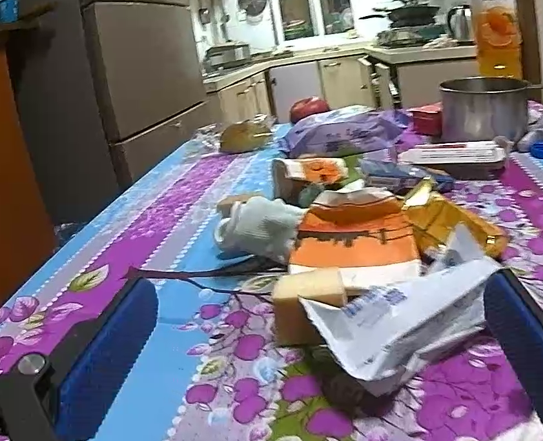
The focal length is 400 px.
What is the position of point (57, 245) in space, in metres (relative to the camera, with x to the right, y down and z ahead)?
(-0.585, 0.085, 0.969)

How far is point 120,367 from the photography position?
3.78 inches

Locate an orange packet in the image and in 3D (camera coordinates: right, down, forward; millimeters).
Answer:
(358,240), at (66, 16, 295)

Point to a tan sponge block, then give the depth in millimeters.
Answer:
(307, 298), 234 millimeters

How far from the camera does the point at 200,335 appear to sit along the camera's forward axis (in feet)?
0.918

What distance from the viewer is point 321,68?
9.830 feet

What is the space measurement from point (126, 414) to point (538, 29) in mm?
1706

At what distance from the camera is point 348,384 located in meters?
0.213

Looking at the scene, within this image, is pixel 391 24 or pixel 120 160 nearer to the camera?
pixel 120 160

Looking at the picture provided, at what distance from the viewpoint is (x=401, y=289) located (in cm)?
21.2

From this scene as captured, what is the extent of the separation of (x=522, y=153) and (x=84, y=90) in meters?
0.941

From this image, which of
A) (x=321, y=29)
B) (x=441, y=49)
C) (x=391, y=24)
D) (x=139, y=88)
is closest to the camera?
(x=139, y=88)

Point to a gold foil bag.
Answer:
(455, 221)

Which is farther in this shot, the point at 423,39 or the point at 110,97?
the point at 423,39

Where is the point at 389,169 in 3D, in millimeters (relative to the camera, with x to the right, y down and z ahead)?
(127, -54, 411)

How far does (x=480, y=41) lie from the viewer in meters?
0.573

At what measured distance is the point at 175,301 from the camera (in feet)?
1.065

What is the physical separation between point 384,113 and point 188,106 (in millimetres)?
840

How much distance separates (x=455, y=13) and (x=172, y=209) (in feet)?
6.020

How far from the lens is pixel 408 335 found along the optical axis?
0.640 ft

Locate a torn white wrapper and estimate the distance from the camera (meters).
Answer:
[403, 318], 0.198 meters
